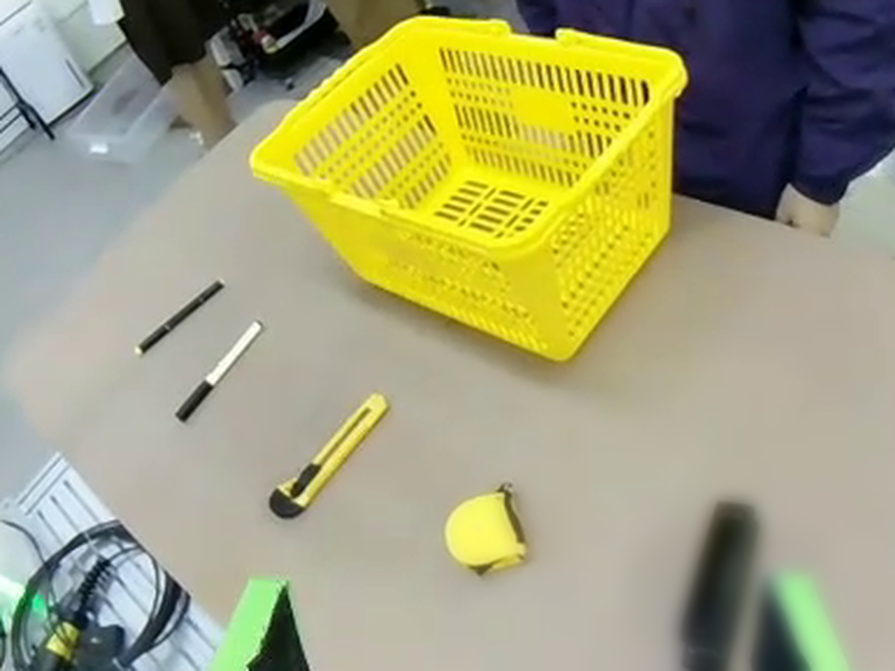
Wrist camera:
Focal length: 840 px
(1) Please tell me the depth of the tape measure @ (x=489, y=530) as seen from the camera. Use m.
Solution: 0.636 metres
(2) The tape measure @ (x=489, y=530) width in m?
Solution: 0.058 metres
